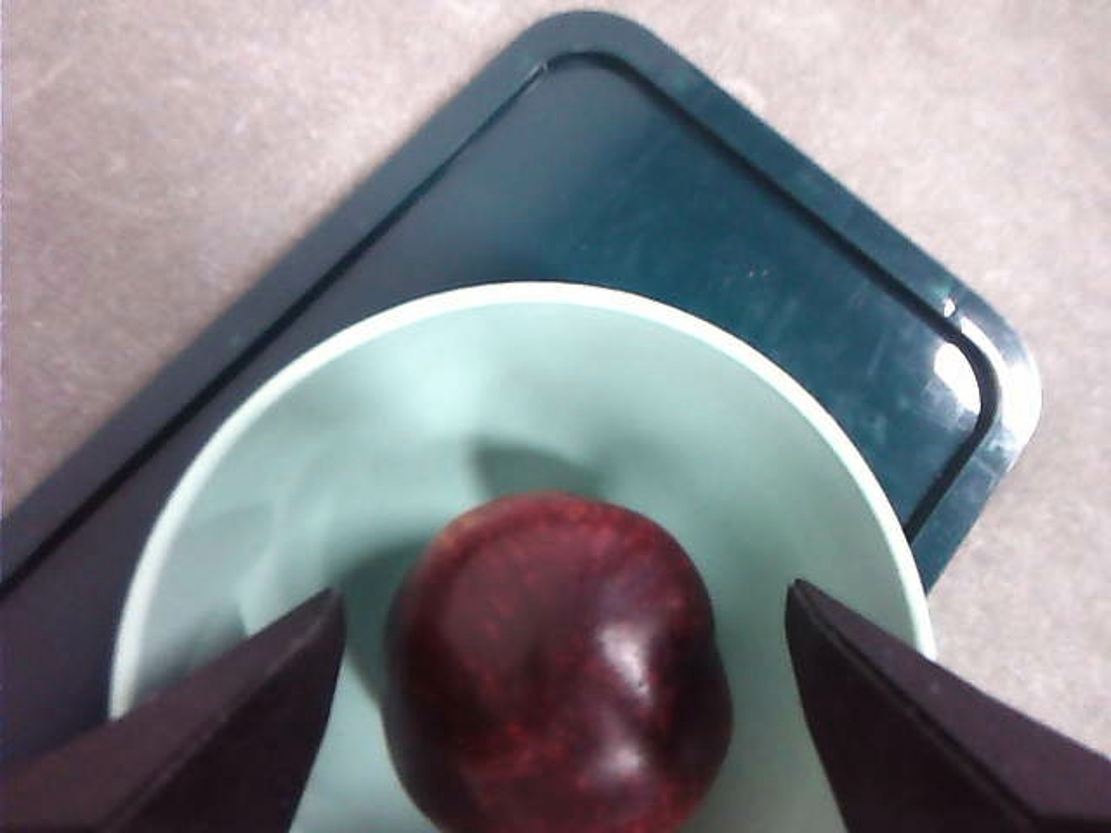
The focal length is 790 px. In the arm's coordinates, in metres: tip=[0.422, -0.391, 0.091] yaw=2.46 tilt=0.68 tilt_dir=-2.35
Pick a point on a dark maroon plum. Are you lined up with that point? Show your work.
Dark maroon plum: at (556, 660)
Spot straight below the gripper: (575, 606)
Error right in the image ~ -0.004 m
Error up in the image ~ -0.008 m
Image right, in the arm's axes = (cos(yaw), sin(yaw)) = (cos(2.46), sin(2.46)) = (-0.777, 0.630)
Image up, in the arm's axes = (-sin(yaw), cos(yaw)) = (-0.630, -0.777)
Move = error right * image right + error up * image up = -0.004 * (-0.777, 0.630) + (-0.008) * (-0.630, -0.777) = (0.008, 0.004) m
Goal = tip + move = (0.422, -0.391) + (0.008, 0.004) = (0.430, -0.387) m
Length of the move = sqrt(0.008**2 + 0.004**2) = 0.009 m
Lined up (within 0.02 m)? 0.009 < 0.02, so yes
